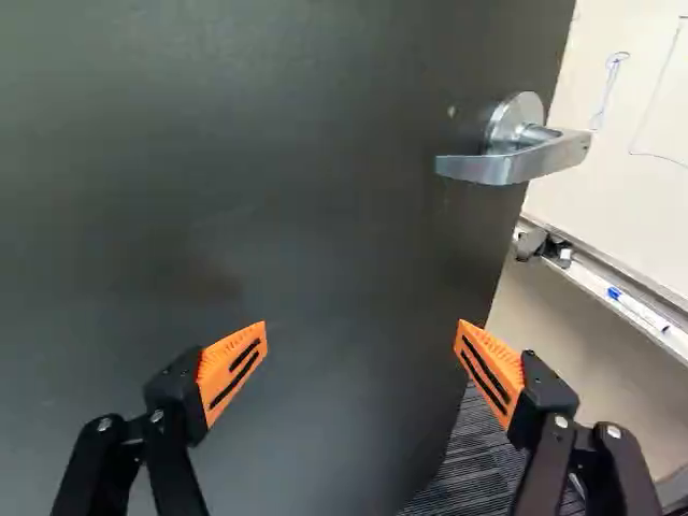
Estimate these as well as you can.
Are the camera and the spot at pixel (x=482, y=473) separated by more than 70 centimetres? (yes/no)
yes
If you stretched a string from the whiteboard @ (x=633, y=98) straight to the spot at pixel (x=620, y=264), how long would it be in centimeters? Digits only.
33.4
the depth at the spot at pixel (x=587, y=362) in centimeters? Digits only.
77.0
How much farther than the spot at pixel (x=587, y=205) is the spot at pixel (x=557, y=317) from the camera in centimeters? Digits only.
25.6
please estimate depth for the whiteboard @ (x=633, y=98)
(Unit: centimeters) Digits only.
47.9
